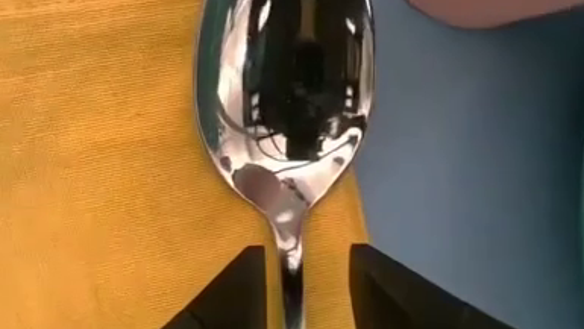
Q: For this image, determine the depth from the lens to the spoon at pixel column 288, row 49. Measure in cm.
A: about 10.5 centimetres
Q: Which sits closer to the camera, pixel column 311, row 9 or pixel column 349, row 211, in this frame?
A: pixel column 311, row 9
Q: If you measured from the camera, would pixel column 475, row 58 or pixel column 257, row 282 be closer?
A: pixel column 257, row 282
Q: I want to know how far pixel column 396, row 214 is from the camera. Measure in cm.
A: about 13.1 centimetres
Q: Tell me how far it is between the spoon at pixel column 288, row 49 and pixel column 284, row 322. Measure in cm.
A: about 6.3 centimetres
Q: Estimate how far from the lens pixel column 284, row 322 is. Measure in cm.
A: about 11.7 centimetres
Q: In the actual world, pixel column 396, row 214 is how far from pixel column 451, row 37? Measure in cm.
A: about 5.0 centimetres
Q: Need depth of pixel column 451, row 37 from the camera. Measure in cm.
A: about 13.6 centimetres
